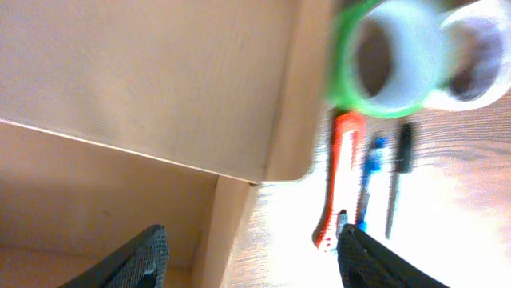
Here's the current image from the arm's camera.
Fingertips to the roll at pixel <476, 26>: how far in inches? Format: JSON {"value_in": 12.0}
